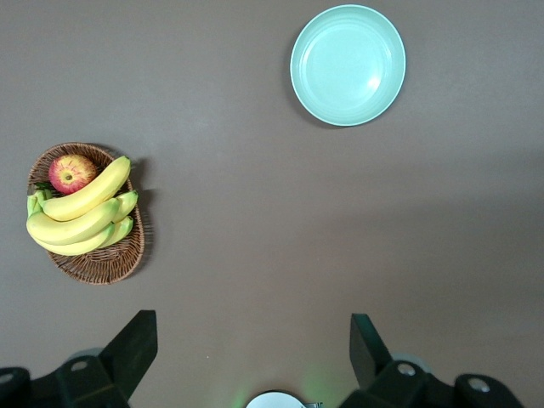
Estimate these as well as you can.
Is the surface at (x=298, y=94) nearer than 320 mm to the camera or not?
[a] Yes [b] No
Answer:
[b] No
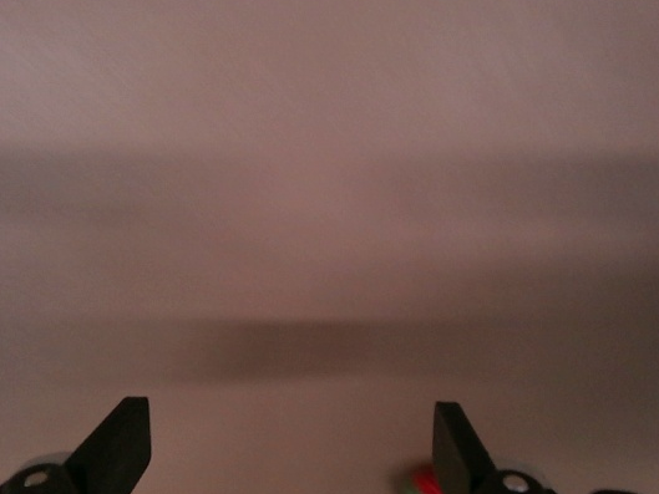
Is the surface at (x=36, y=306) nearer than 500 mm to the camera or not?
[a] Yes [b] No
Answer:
[a] Yes
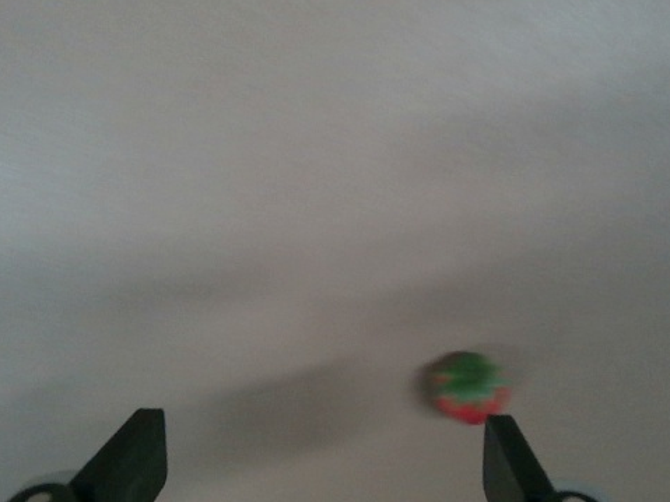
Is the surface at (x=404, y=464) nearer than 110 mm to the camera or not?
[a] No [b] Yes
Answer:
[a] No
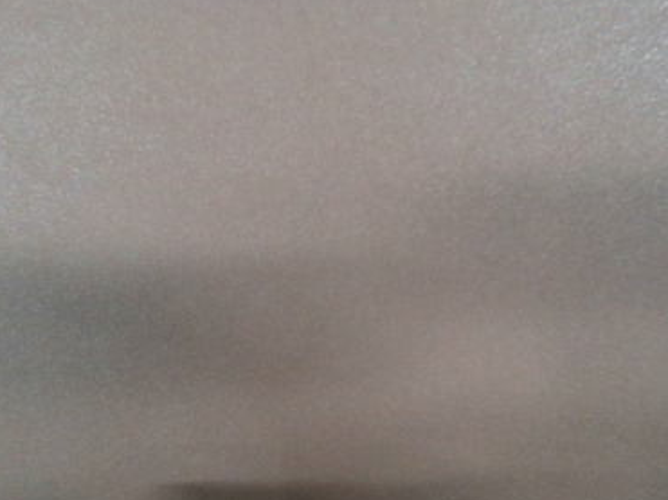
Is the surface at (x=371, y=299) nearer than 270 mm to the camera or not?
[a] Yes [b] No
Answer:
[a] Yes
